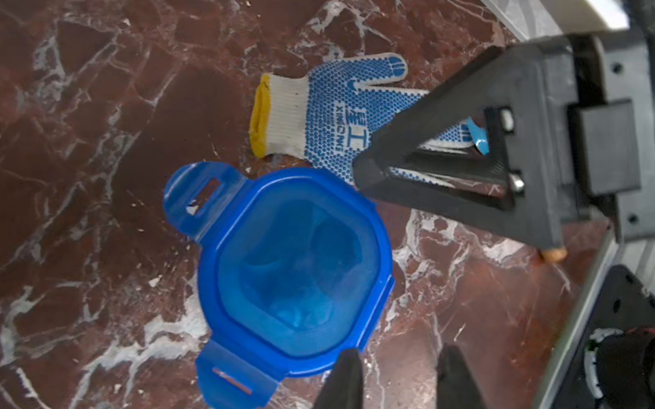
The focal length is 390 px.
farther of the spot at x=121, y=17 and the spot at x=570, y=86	The spot at x=121, y=17.
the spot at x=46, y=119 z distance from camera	328 millimetres.
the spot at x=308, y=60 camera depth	384 millimetres.
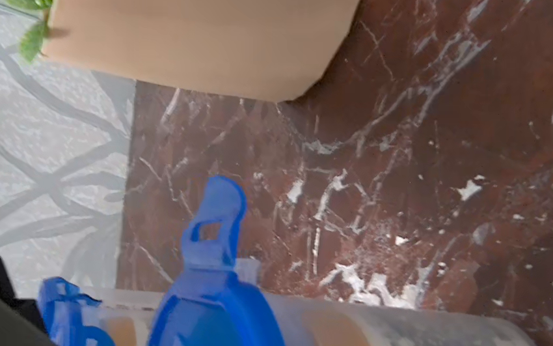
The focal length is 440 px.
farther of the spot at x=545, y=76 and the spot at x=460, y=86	The spot at x=460, y=86.
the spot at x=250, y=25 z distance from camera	291 millimetres.
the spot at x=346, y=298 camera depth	282 millimetres.
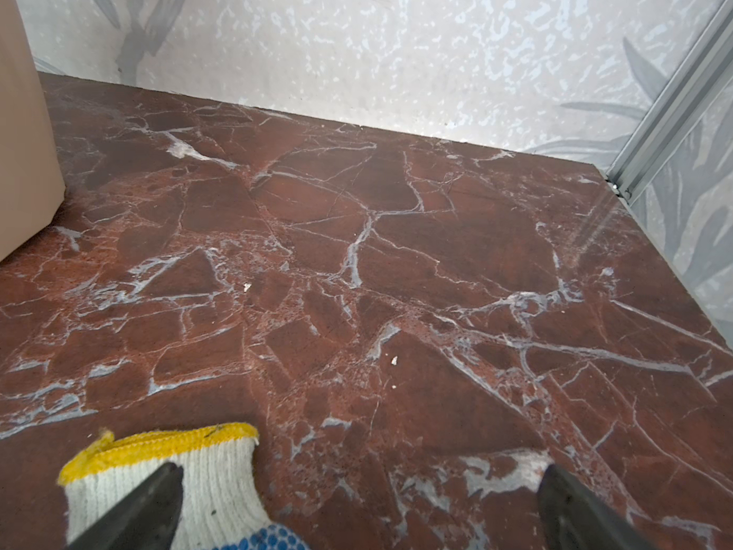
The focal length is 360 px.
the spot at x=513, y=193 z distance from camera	357 millimetres.
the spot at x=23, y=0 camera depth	361 millimetres.
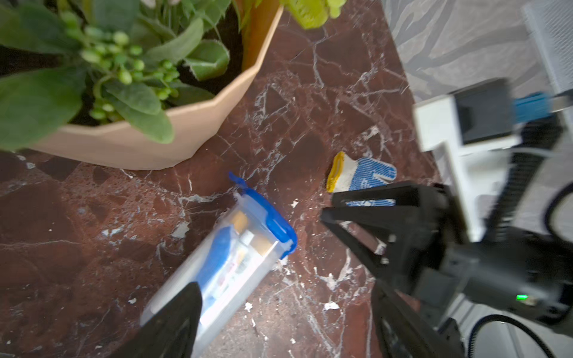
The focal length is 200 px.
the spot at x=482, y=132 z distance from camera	118 millimetres.
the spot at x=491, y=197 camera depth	144 millimetres.
